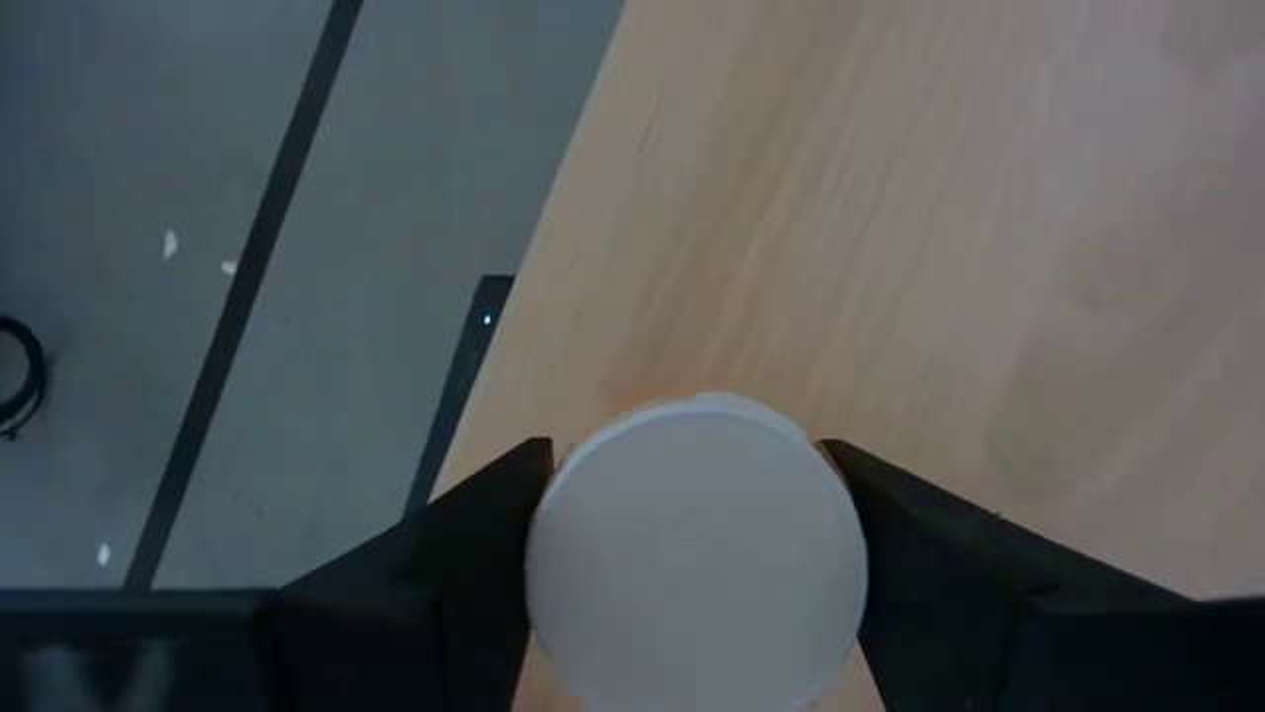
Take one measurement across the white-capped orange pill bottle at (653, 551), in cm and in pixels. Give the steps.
Physical size ≈ 4.4 cm
Edges: (526, 551), (866, 551)
Apparent size = 866 - 526 = 340 px
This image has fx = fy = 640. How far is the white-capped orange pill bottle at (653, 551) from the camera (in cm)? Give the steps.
Depth = focal length · physical size / apparent size = 640 · 4.4 / 340 = 8.3 cm
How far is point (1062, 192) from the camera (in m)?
0.135
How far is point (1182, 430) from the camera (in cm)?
12.8
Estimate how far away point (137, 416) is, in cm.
119.6
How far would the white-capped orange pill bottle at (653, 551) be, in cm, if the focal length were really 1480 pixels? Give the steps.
Depth = focal length · physical size / apparent size = 1480 · 4.4 / 340 = 19.2 cm
